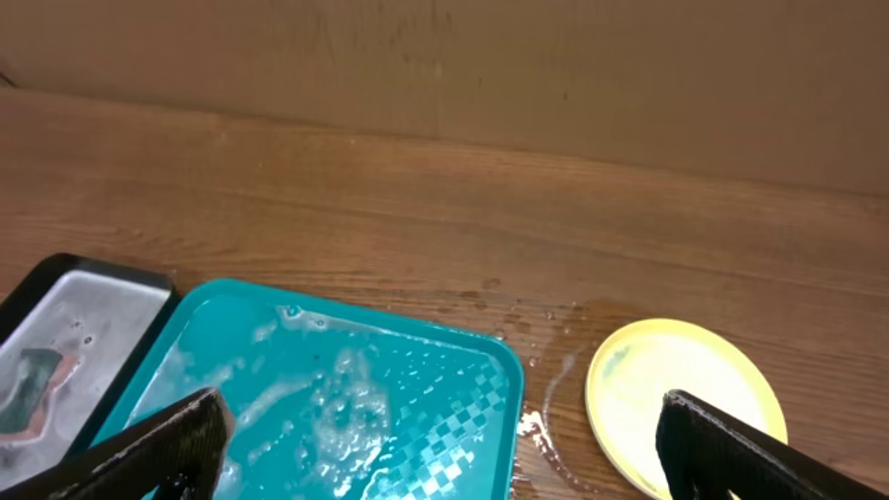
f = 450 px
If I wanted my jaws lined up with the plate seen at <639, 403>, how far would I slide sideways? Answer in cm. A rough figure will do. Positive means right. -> 20
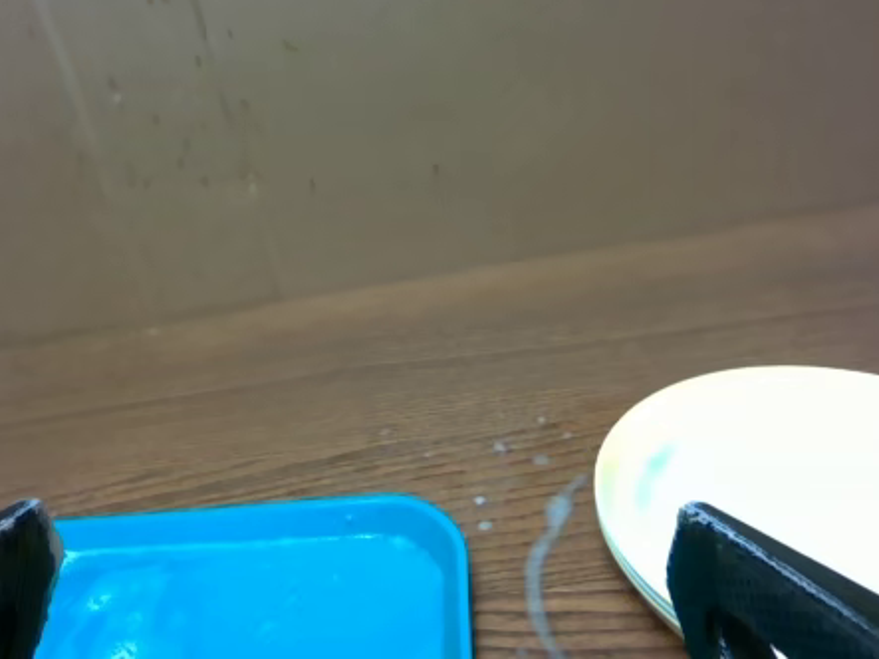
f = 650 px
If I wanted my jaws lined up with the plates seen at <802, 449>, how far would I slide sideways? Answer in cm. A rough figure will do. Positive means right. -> 22
